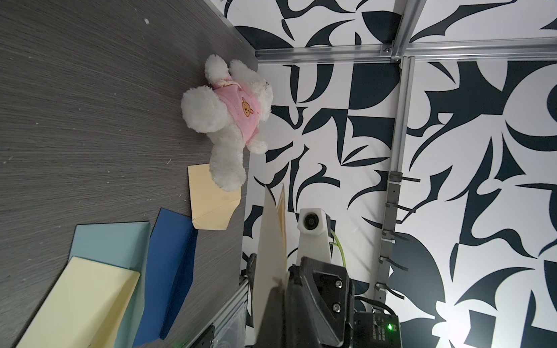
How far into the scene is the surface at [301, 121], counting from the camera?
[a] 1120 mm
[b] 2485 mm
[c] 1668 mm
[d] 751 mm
[d]
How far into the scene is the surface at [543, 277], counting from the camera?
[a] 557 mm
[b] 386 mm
[a]
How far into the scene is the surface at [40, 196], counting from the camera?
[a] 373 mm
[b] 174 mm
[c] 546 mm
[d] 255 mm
[d]
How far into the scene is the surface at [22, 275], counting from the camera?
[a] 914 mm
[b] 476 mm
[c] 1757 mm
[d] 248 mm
[d]
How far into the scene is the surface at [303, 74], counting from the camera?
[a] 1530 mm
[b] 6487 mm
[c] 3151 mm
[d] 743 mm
[d]
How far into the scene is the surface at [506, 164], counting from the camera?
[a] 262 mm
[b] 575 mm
[b]
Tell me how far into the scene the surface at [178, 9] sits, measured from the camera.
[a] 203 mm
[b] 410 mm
[b]
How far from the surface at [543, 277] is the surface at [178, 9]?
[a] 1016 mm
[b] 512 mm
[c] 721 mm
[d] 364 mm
[a]
